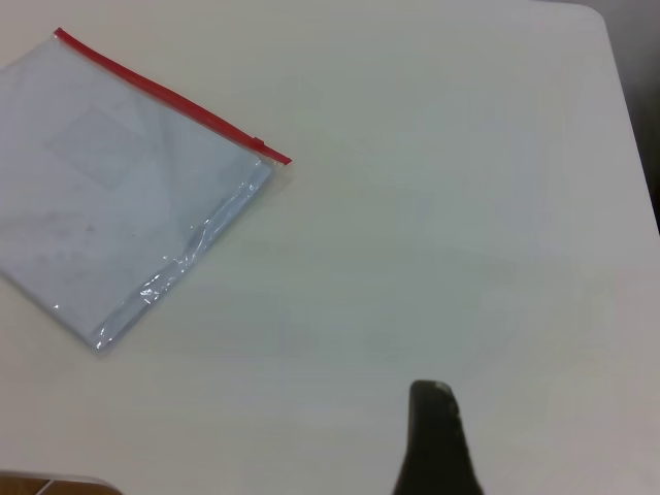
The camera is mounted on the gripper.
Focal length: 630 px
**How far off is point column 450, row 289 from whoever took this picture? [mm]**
526 millimeters

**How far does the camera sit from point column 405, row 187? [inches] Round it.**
23 inches

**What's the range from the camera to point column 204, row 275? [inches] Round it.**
21 inches

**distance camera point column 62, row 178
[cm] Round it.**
58 centimeters

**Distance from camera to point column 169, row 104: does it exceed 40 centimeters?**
yes

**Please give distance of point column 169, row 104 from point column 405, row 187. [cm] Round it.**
25 centimeters

